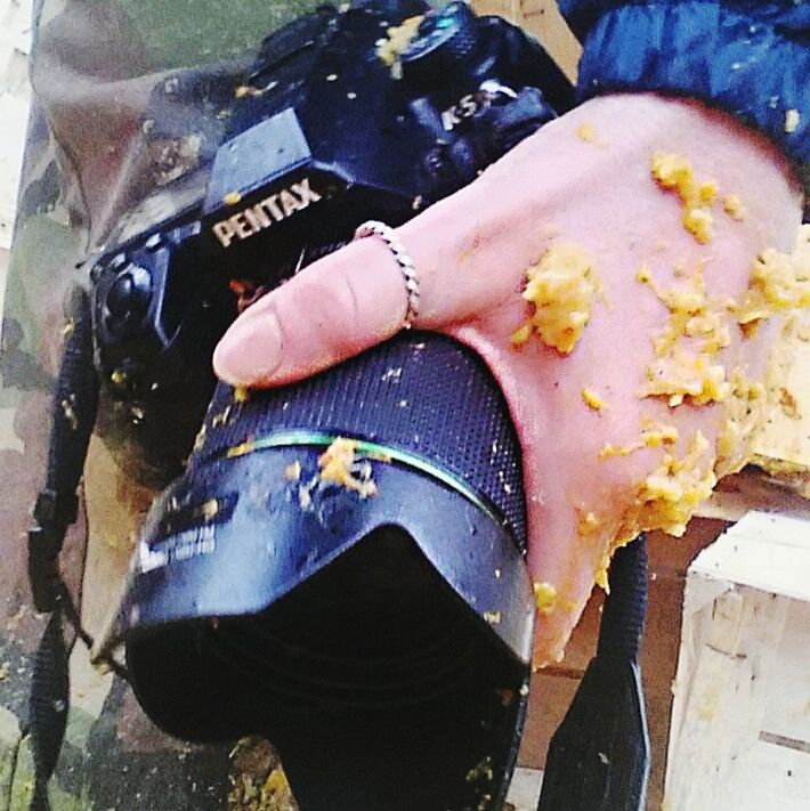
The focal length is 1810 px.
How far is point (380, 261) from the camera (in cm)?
44.0
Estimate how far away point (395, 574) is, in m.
0.472
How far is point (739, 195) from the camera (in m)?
0.472
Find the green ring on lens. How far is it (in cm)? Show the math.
Position in the image: (372, 454)
Edge pixels: (237, 445), (502, 520)
Size in the image = sqrt((502 - 237)**2 + (520 - 445)**2) = 275 px
Actual size ~ 6.4 cm
Depth = focal length * actual size / size in the image = 1810 * 6.4 / 275 = 42.1 cm
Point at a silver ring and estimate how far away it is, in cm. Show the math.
Position in the image: (401, 261)
Edge pixels: (375, 220), (418, 314)
Size in the image = sqrt((418 - 375)**2 + (314 - 220)**2) = 103 px
Actual size ~ 2.5 cm
Depth = focal length * actual size / size in the image = 1810 * 2.5 / 103 = 43.9 cm
